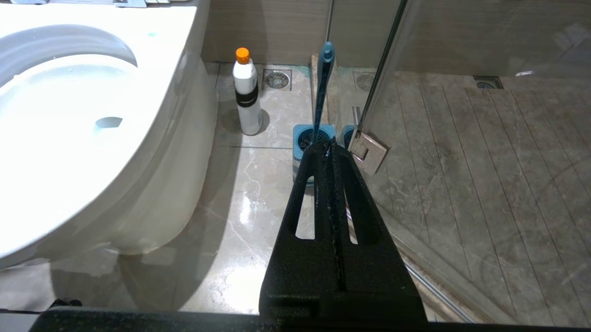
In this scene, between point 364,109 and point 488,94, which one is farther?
point 364,109

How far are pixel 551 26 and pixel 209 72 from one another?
88.3 centimetres

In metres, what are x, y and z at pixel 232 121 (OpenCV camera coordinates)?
(-0.187, -0.124, 0.863)

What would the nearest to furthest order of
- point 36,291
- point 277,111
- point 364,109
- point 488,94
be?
1. point 488,94
2. point 364,109
3. point 36,291
4. point 277,111

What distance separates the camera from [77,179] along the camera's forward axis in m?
0.347

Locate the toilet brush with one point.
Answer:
(322, 87)

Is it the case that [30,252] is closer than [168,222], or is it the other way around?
[30,252]

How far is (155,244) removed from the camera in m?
0.656

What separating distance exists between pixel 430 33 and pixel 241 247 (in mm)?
578

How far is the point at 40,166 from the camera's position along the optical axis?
1.774 feet

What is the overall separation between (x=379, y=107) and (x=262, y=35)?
0.609 meters

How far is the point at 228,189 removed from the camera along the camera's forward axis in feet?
2.497

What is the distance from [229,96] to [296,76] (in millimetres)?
225

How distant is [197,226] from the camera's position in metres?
0.710

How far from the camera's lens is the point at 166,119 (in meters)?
0.440

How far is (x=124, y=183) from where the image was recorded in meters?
0.376

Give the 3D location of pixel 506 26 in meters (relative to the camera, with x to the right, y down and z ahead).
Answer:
(0.191, -0.125, 0.265)

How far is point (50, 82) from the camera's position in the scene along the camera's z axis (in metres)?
0.560
